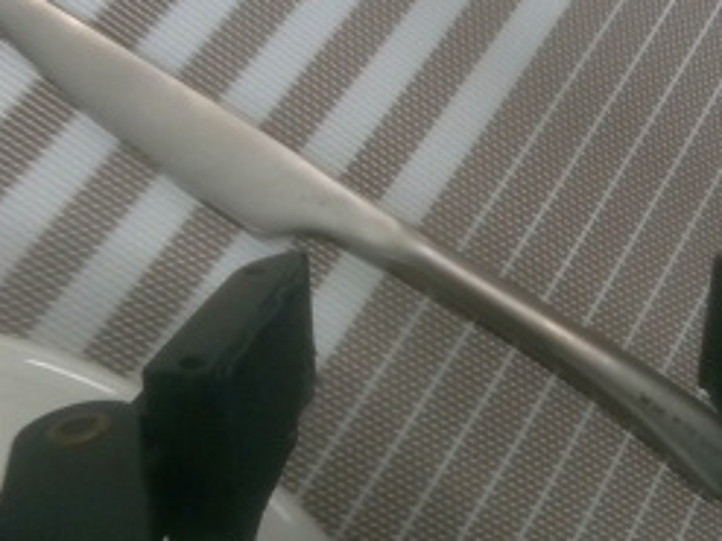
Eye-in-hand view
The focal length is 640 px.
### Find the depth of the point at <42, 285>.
Around 16.2 centimeters.

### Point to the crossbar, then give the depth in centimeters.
There isn't a crossbar in this view.

